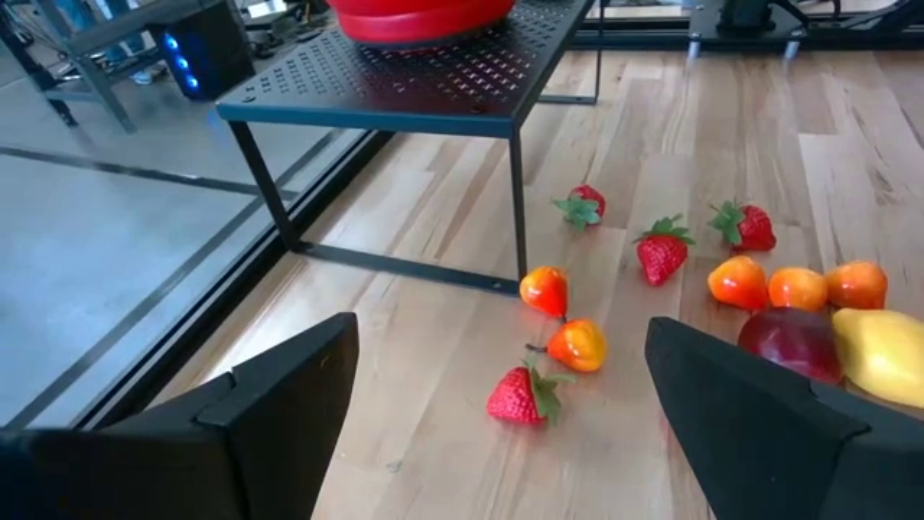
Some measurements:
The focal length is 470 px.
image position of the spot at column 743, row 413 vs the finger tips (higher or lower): Lower.
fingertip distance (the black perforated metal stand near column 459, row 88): 21.8 cm.
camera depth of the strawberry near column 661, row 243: 32.2 cm.
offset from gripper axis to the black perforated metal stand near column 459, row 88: 1.4 cm left and 5.9 cm up.
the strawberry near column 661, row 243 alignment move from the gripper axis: 12.5 cm right and 4.1 cm down.
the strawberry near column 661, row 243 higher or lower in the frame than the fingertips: Higher.
